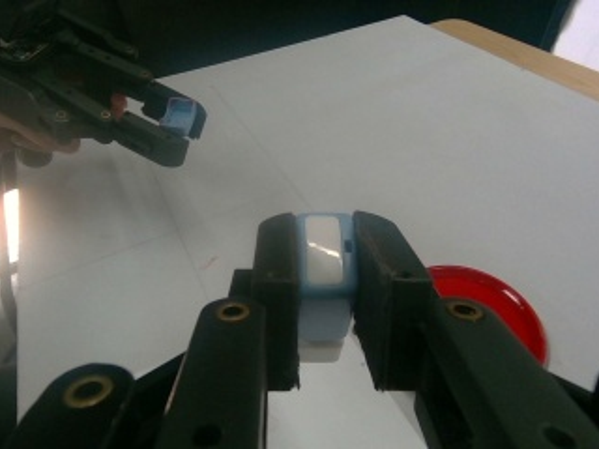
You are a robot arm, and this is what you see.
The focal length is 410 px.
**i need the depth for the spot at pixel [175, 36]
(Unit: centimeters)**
107.2 centimeters, roughly.

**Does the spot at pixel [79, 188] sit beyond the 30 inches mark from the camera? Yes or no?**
No

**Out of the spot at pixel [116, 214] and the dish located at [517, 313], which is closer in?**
Pretty sure it's the dish located at [517, 313].

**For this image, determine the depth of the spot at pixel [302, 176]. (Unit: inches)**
Around 12.6 inches.

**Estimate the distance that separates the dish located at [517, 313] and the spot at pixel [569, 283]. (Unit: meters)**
That's roughly 0.054 meters.

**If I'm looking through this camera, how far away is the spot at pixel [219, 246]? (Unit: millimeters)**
The depth is 274 millimeters.

